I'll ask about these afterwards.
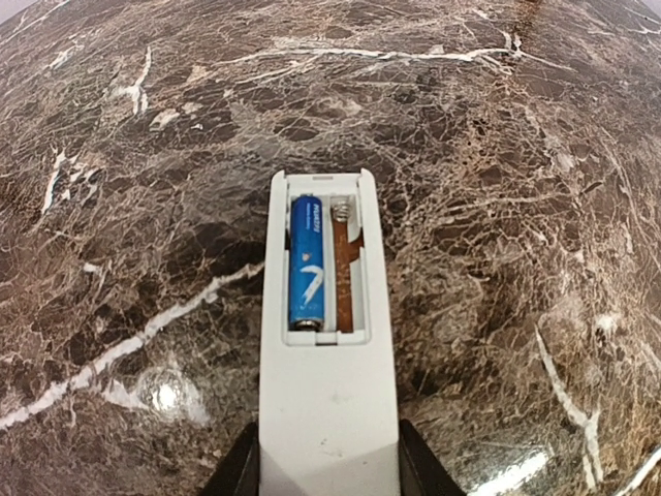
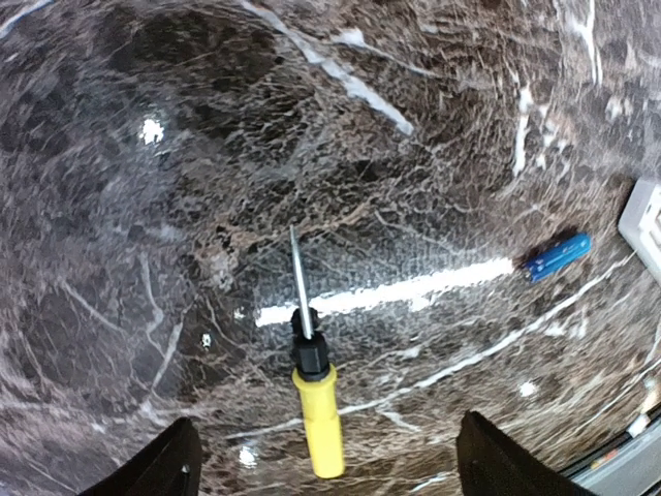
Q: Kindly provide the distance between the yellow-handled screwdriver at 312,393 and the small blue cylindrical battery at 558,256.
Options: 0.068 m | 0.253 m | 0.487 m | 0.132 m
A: 0.132 m
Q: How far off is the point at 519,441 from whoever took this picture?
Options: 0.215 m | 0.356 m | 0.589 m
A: 0.215 m
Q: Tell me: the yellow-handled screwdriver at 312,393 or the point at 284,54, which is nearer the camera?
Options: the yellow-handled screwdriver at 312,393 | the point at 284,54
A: the point at 284,54
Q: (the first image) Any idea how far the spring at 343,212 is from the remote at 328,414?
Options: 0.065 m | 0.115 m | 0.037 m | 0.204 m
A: 0.065 m
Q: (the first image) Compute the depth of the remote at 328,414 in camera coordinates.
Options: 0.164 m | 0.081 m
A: 0.081 m
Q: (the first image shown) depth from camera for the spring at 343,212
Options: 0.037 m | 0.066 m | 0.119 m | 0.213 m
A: 0.119 m
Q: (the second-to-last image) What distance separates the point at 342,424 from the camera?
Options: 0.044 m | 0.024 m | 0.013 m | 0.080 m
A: 0.080 m
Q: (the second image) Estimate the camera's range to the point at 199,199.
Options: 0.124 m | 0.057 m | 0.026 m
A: 0.124 m
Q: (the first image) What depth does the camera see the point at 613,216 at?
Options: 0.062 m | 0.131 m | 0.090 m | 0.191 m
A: 0.131 m
